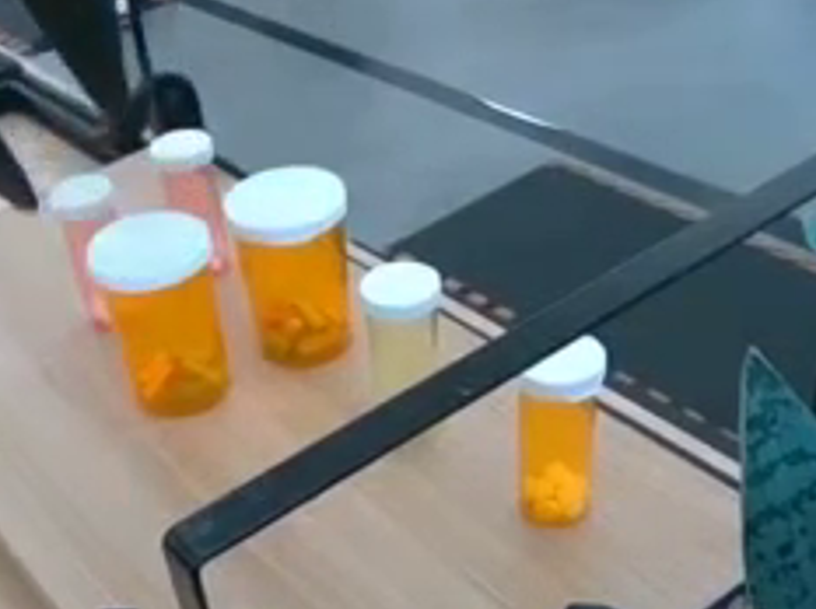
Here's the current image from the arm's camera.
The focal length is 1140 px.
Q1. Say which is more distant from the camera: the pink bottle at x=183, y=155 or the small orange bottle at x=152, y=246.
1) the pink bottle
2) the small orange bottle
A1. 1)

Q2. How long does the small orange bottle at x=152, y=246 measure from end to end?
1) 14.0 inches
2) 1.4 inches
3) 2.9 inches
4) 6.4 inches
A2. 3)

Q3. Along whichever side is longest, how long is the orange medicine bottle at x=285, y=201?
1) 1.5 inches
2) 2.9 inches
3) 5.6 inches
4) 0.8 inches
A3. 2)

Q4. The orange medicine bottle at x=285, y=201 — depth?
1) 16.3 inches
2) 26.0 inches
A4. 1)

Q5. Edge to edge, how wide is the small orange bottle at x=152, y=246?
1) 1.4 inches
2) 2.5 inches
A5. 1)

